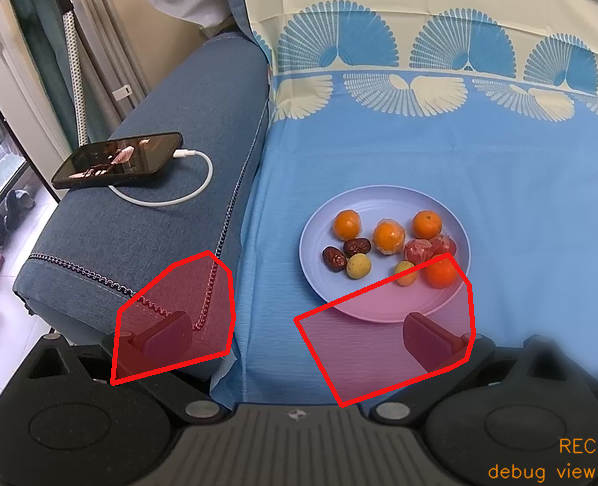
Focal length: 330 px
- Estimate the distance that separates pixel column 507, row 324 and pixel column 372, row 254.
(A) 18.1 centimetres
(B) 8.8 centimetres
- A
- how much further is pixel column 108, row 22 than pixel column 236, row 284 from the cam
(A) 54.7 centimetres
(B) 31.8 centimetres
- B
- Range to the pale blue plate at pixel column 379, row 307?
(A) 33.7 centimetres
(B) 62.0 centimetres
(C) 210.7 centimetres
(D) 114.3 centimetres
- A
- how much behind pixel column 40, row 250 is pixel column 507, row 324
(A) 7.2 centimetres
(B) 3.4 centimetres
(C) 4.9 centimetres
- C
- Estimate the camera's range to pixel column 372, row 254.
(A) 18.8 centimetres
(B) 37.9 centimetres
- B
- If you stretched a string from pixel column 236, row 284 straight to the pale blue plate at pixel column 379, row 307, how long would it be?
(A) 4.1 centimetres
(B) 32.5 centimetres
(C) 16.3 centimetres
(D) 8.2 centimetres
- C
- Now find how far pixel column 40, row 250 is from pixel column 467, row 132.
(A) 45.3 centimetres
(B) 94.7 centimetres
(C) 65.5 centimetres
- C
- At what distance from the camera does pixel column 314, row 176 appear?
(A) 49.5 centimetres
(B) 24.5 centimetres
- A
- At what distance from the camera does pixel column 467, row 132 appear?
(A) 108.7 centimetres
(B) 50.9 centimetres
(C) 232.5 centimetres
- B
